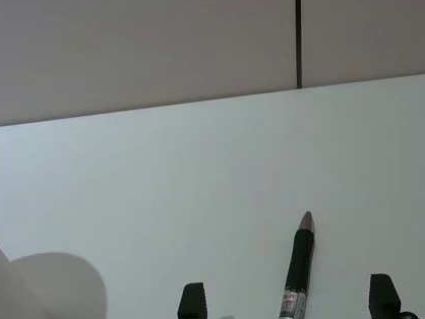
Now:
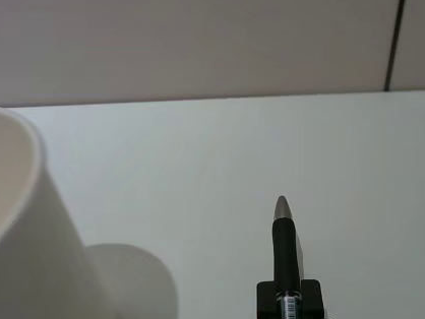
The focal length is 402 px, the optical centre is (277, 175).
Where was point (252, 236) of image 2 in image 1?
[176, 232]
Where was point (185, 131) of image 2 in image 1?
[112, 141]
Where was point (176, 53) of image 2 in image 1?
[96, 67]
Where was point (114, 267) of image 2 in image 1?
[46, 274]
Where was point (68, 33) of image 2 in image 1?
out of view
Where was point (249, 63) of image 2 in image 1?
[168, 72]
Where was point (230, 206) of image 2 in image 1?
[155, 207]
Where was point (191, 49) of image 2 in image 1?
[110, 63]
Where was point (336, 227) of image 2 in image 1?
[252, 216]
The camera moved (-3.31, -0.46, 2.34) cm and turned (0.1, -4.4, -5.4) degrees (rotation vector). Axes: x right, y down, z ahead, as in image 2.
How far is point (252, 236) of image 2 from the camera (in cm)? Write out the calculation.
Match in image 1: (176, 232)
Lens distortion: small
With the camera's turn undone = (176, 232) rotated by (-0.1, 4.4, 5.4) degrees = (203, 224)
Disparity in x = 203 - 252 = -49 px
Pixels from centre = 203 - 277 = -74 px
Depth = (focal length * move right - pixels from centre * move ahead) / disparity = (402 * (-3.31) - (-74) * 2.34) / (-49) = (-1330.62 - (-173.16)) / (-49) = -1157.46 / (-49) = 23.6 cm
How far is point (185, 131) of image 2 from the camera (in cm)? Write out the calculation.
Match in image 1: (112, 141)
Lens distortion: small
With the camera's turn undone = (112, 141) rotated by (-0.1, 4.4, 5.4) degrees = (151, 129)
Disparity in x = 151 - 185 = -34 px
Pixels from centre = 151 - 277 = -126 px
Depth = (focal length * move right - pixels from centre * move ahead) / disparity = (402 * (-3.31) - (-126) * 2.34) / (-34) = (-1330.62 - (-294.84)) / (-34) = -1035.78 / (-34) = 30.5 cm
